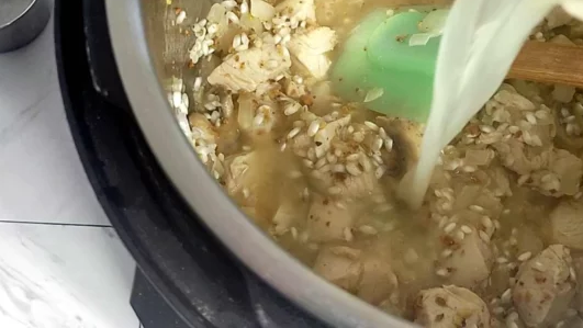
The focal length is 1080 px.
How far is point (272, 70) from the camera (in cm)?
46.8
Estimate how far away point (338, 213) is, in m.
0.45
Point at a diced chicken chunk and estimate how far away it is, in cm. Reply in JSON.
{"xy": [358, 273], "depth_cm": 42.3}
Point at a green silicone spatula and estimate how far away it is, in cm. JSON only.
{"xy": [392, 61], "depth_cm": 47.9}
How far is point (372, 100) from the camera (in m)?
0.48
